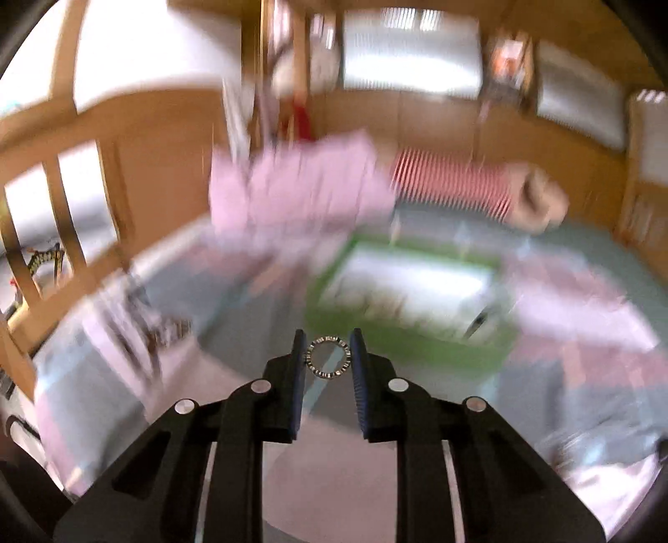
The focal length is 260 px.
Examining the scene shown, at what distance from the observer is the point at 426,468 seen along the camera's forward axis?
0.148 ft

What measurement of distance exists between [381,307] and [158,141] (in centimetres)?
63.5

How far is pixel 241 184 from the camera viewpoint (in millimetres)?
661

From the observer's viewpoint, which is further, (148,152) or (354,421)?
(148,152)

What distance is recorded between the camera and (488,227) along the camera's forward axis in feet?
2.37

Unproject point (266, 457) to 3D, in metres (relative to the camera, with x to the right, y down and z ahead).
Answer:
(-0.065, 0.188, 0.206)

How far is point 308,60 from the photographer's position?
952 mm

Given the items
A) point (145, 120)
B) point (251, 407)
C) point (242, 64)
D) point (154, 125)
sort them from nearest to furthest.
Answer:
point (251, 407) < point (145, 120) < point (154, 125) < point (242, 64)

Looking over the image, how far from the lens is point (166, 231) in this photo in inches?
22.55

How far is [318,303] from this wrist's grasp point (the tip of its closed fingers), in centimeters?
18.8

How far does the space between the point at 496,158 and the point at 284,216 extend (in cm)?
104.3

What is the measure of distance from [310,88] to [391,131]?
1.528 feet

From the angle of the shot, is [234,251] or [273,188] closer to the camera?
[234,251]

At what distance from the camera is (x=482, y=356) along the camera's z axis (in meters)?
0.25

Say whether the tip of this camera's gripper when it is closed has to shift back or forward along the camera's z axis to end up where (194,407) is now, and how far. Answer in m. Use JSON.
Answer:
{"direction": "back", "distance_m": 0.065}

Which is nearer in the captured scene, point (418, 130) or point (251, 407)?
point (251, 407)

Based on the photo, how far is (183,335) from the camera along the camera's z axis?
0.35 metres

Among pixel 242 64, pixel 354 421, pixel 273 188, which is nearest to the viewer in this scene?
pixel 354 421

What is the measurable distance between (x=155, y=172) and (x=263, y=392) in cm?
65.1

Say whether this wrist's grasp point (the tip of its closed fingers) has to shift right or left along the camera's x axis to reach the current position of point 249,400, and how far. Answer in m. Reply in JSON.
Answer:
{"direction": "left", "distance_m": 0.027}

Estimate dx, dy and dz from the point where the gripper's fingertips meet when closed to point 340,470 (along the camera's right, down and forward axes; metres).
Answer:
(0.009, 0.157, 0.067)

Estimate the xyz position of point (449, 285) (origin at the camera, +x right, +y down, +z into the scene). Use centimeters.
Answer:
(21.7, 2.4, 43.2)

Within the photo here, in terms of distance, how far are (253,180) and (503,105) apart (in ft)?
4.57

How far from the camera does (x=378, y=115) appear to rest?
1.06 metres

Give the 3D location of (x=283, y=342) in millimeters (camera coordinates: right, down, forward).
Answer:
(-66, 99, 349)

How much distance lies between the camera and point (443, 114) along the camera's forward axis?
0.95 meters

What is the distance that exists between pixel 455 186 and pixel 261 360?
936 mm
